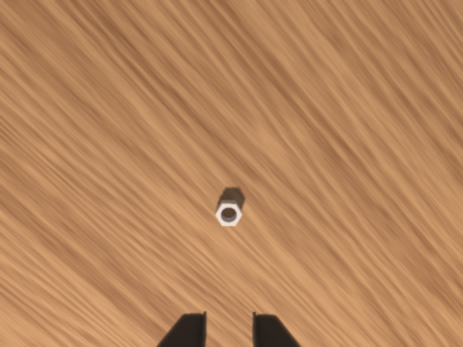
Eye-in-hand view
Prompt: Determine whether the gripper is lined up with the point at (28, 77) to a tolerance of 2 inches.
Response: no

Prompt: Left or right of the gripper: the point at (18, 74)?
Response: Left, no doubt.

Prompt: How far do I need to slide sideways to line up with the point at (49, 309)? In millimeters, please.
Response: For the point at (49, 309): 82 millimeters to the left.

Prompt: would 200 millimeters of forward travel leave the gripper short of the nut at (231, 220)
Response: no

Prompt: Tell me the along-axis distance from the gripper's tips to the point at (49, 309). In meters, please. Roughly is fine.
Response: 0.08 meters in the pointing direction.

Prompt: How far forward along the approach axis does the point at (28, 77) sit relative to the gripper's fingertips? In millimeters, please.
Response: Roughly 75 millimeters ahead of the tips.

